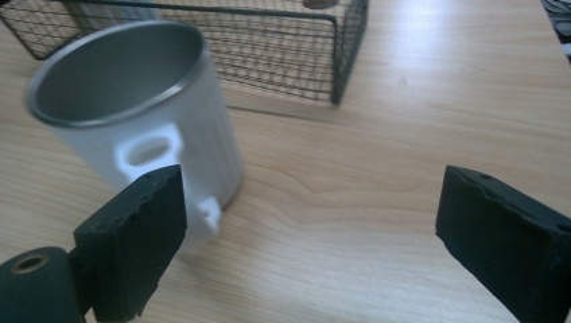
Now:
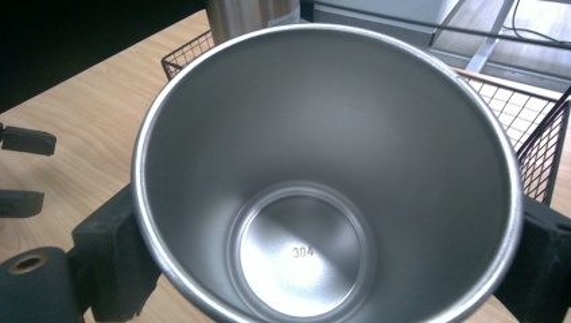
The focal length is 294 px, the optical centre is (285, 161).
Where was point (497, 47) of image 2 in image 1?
out of view
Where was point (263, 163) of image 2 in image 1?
out of view
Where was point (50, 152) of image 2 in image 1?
out of view
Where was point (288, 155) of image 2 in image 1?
out of view
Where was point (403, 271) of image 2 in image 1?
out of view
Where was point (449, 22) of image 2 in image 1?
out of view
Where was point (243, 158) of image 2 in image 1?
out of view
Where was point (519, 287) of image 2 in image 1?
on the gripper
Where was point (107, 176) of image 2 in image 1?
out of view
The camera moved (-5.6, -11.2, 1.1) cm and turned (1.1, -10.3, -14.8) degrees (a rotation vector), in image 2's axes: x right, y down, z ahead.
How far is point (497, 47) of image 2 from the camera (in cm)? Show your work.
Match in image 1: out of view, so can't triangulate
Depth ≈ 161.2 cm
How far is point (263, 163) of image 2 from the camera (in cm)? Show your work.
Match in image 1: out of view, so can't triangulate
Depth ≈ 11.0 cm
